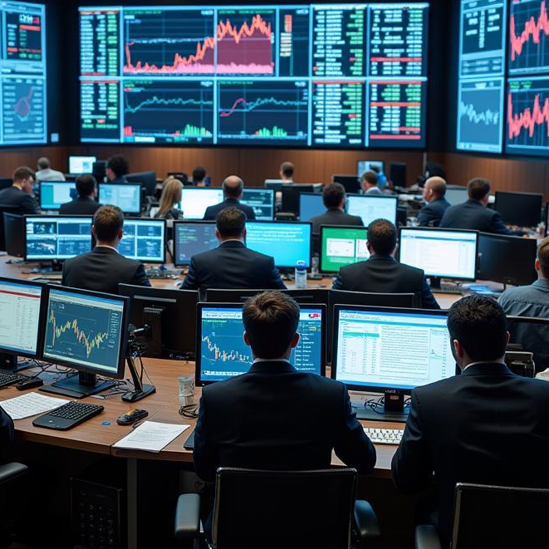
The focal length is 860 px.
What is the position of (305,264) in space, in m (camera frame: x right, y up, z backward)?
(0.23, 0.07, -6.41)

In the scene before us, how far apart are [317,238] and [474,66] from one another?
17.5 ft

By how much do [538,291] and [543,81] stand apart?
643cm

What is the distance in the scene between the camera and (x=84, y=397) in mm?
3801

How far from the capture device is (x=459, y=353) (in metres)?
2.80

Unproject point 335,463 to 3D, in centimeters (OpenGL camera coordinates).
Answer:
(23, -70, -320)

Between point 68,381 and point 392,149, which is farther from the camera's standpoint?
point 392,149

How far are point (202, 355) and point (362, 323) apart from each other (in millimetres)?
688

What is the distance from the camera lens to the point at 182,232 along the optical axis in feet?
22.0

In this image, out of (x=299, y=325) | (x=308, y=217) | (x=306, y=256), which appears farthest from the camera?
(x=308, y=217)

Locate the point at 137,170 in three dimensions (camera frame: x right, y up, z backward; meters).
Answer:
(-2.05, 1.55, -12.82)

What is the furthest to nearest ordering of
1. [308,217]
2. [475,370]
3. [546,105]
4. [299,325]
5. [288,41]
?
[288,41], [546,105], [308,217], [299,325], [475,370]

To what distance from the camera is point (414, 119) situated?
12.0 metres

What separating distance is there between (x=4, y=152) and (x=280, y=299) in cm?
1017

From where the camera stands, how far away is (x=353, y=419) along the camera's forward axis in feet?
9.26

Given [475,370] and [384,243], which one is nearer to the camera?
[475,370]

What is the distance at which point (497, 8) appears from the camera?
10717 millimetres

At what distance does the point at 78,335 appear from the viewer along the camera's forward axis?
3.82 metres

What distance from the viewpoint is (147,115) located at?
12.6 m

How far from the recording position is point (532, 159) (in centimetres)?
1034

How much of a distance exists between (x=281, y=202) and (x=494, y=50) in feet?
12.5

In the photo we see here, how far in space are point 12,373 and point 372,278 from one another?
6.46 feet
